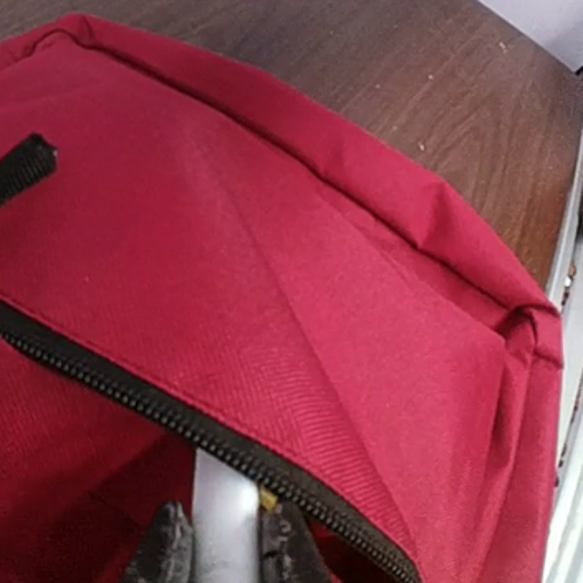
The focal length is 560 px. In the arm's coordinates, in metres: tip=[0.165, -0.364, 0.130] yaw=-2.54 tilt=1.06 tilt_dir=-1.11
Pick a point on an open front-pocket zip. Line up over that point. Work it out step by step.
Open front-pocket zip: pixel (90, 380)
Going straight down, the gripper lands at: (226, 526)
Offset right in the picture ≈ -0.027 m
Offset up in the picture ≈ 0.026 m
Picture right, in the arm's axes = (cos(yaw), sin(yaw)) = (cos(-2.54), sin(-2.54)) = (-0.824, -0.566)
Picture up, in the arm's axes = (-sin(yaw), cos(yaw)) = (0.566, -0.824)
Move = offset right * picture right + offset up * picture up = -0.027 * (-0.824, -0.566) + 0.026 * (0.566, -0.824) = (0.037, -0.006) m
Goal = tip + move = (0.165, -0.364) + (0.037, -0.006) = (0.202, -0.370) m
Length of the move = sqrt(0.037^2 + (-0.006)^2) = 0.037 m
Lined up already (within 0.02 m)? 0.037 >= 0.02, so no
